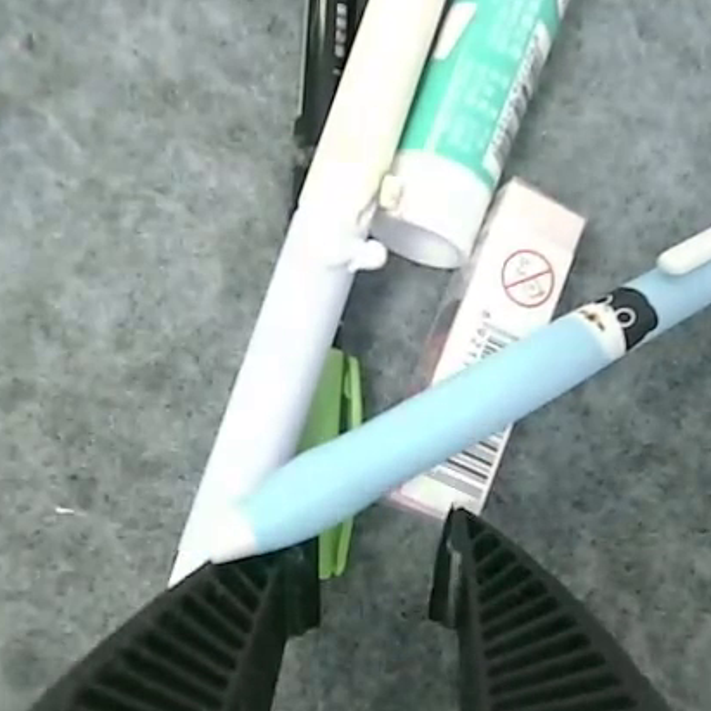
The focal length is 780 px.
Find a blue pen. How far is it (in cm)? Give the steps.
Position in the image: (538, 369)
Edge pixels: (512, 343), (546, 404)
Size in pixels = sqrt((546 - 512)**2 + (404 - 343)**2) = 70 px
True size ~ 1.1 cm
Distance from the camera = focal length * true size / size in pixels = 780 * 1.1 / 70 = 12.3 cm
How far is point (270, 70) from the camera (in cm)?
14.0
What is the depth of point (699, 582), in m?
0.14
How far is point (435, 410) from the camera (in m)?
0.12
